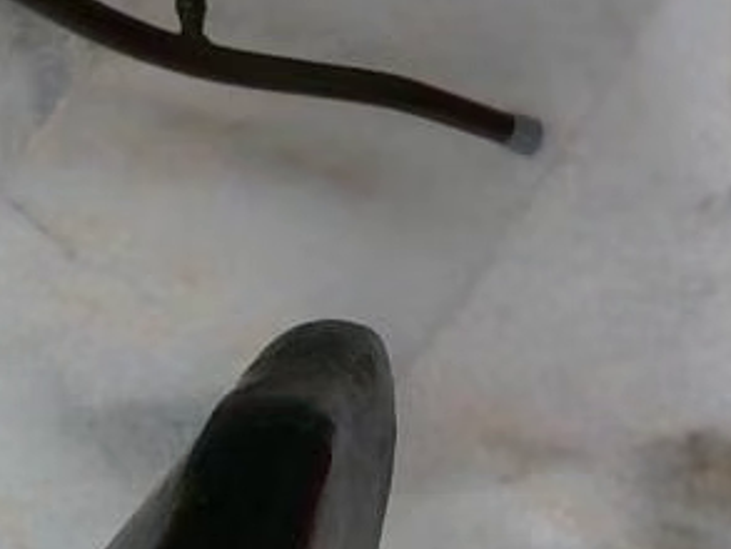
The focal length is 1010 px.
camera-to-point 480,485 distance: 65.3 cm
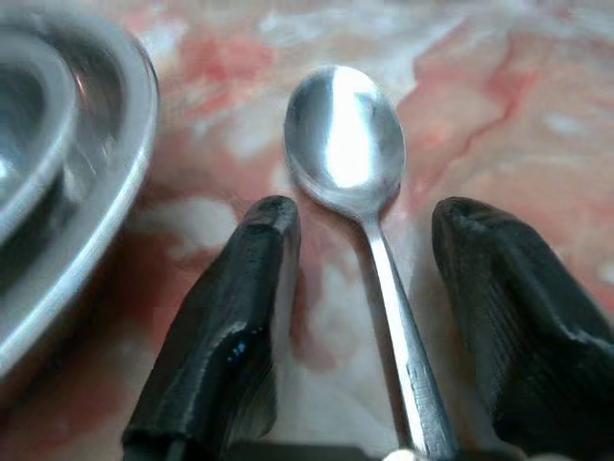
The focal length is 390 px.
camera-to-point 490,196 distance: 12.1 cm
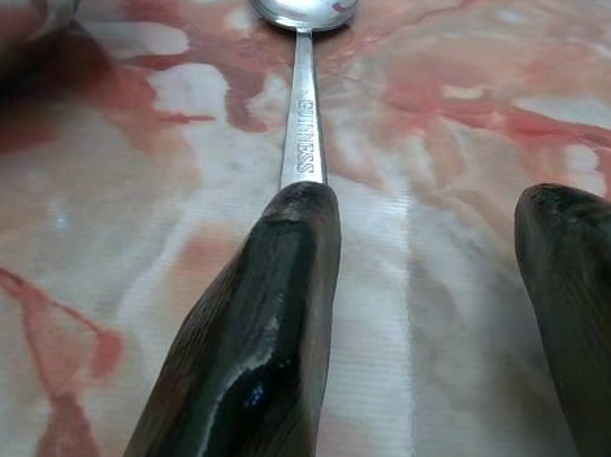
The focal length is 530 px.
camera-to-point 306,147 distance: 13.3 cm
